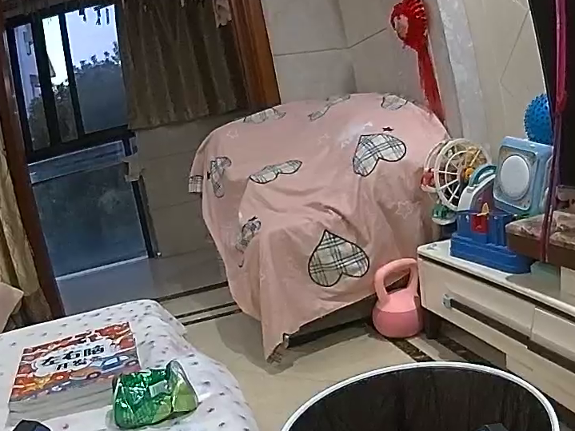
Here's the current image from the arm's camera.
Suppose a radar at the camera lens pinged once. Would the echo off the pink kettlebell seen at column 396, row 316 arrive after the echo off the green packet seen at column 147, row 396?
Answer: yes
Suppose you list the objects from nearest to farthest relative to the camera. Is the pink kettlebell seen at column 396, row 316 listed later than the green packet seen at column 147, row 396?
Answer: yes
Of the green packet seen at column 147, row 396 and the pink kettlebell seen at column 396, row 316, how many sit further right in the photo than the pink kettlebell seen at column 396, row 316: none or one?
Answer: none
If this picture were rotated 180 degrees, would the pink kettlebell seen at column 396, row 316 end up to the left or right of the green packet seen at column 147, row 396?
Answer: left
